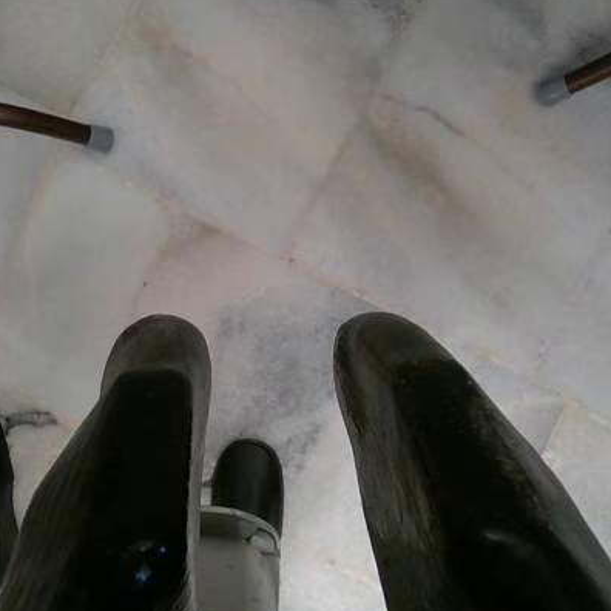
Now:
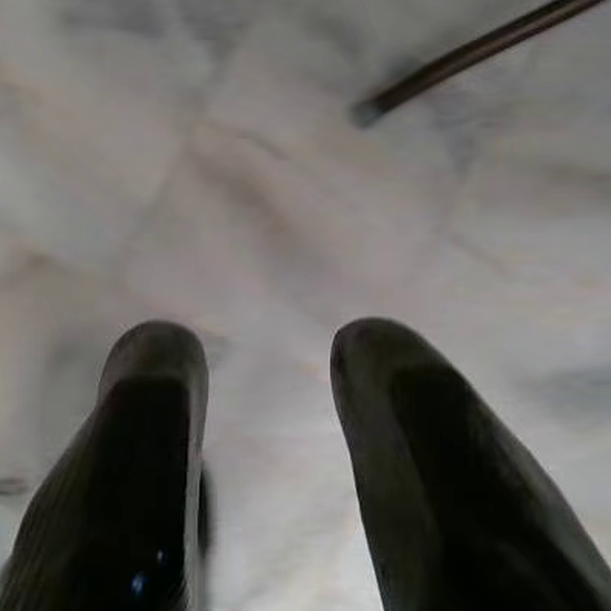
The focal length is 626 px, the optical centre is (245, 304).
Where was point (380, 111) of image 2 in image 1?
[566, 92]
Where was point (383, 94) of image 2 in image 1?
[570, 74]
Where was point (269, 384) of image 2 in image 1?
hidden
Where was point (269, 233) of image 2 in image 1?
[443, 212]
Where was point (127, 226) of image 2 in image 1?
[297, 197]
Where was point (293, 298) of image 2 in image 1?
[466, 279]
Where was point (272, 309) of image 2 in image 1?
[443, 289]
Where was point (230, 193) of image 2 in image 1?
[405, 169]
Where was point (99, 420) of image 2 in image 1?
on the gripper
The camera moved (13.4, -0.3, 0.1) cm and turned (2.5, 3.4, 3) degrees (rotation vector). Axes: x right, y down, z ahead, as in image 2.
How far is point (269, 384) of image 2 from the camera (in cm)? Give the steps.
In image 1: hidden, so can't triangulate
Depth ≈ 63.1 cm
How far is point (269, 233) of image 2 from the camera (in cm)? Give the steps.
In image 1: (443, 212)
Lens distortion: small
Corrected for the turn = (443, 212) rotated by (-2.5, -3.4, -3) degrees = (398, 232)
Parallax in x = 398 - 269 = 129 px
Pixels from centre = 398 - 245 = 153 px
Depth = (focal length × move right - pixels from centre × move ahead) / parallax = (626 × 13.4 - 153 × 0.1) / 129 = (8388.4 - 15.3) / 129 = 8373.1 / 129 = 64.9 cm
